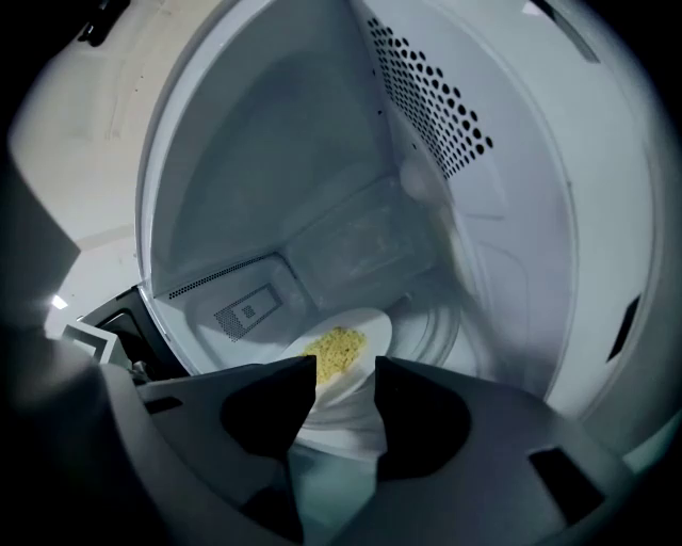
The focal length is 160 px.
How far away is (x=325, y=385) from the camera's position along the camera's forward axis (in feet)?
0.44

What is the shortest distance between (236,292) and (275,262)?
111 millimetres

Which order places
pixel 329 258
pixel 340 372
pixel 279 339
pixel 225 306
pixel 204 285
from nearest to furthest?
pixel 340 372, pixel 204 285, pixel 225 306, pixel 279 339, pixel 329 258

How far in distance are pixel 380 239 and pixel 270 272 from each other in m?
0.24

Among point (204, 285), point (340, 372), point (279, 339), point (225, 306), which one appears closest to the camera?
point (340, 372)

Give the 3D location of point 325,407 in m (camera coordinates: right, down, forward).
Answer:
(-0.015, 0.117, 0.117)

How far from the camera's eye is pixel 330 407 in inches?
4.60

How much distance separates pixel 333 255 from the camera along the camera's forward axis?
0.34 metres

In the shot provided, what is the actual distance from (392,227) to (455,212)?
8.35 inches

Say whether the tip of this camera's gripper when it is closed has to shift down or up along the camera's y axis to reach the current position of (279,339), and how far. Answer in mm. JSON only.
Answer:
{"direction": "down", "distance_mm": 69}

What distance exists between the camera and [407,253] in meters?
0.28

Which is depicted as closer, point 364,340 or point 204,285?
point 364,340

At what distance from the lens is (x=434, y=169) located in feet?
0.22

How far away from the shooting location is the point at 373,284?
0.33 m

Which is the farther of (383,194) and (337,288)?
(337,288)

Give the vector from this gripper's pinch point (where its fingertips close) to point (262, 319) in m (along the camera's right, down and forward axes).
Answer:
(-0.148, 0.034, 0.180)

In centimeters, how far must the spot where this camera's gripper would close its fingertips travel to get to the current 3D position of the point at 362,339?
5.9

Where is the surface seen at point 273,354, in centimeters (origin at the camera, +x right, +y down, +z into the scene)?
(-12.1, 13.9, 24.9)

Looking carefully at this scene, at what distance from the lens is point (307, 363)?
0.284ft

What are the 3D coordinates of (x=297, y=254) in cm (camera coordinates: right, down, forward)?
(-10.4, -4.6, 35.9)

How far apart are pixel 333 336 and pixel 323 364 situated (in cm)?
3.7

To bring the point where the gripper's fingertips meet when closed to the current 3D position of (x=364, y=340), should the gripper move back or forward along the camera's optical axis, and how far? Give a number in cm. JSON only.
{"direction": "forward", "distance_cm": 4.8}

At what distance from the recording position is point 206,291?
0.20 m

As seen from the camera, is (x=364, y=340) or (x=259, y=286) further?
(x=259, y=286)

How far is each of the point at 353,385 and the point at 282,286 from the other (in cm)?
27.7

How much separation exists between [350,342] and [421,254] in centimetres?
20.1

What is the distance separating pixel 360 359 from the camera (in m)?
0.14
